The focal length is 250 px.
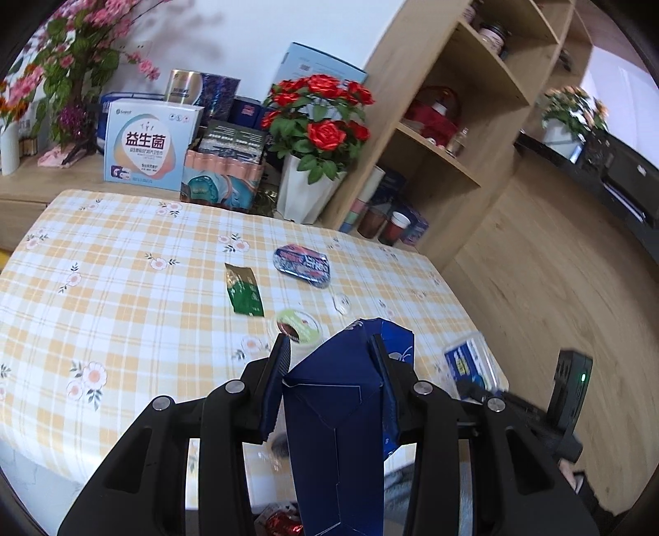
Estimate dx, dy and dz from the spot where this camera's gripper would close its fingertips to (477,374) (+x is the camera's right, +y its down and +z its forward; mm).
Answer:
(170, 79, 105)

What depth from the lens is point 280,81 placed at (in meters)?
0.619

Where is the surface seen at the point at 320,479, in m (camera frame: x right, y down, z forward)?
(-0.003, 0.090, 0.084)

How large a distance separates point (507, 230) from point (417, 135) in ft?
1.605

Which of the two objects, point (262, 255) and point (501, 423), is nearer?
point (501, 423)

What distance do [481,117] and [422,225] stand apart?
510 millimetres

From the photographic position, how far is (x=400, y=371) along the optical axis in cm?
8.8

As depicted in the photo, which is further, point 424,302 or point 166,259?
point 424,302

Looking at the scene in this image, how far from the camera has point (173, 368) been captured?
0.269 metres

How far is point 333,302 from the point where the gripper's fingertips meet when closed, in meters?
0.371

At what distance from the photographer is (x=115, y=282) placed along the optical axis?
0.987 ft

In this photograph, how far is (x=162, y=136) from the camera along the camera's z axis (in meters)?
0.471

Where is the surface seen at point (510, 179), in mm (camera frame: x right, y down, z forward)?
(679, -350, 712)

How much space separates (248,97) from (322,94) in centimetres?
42.3

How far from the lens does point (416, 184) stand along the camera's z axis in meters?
1.008

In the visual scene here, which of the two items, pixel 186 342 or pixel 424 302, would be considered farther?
pixel 424 302

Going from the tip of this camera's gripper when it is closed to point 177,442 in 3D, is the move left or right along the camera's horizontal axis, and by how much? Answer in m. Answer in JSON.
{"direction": "left", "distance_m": 0.045}

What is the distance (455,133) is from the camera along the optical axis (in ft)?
2.411

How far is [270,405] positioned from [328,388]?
0.029 metres

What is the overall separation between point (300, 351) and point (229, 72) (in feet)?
2.852

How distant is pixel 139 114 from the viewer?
1.328ft

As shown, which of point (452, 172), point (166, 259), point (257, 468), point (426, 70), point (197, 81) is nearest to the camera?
point (257, 468)

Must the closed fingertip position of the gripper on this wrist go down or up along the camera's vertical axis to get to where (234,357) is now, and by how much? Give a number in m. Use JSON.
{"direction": "down", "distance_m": 0.081}

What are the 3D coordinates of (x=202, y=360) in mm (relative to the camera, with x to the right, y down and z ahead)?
(-169, 116, 298)

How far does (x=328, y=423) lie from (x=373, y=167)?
26.62 inches

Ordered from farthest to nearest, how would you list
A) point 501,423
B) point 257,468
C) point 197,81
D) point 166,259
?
1. point 197,81
2. point 166,259
3. point 257,468
4. point 501,423

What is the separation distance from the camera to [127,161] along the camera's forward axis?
0.477 metres
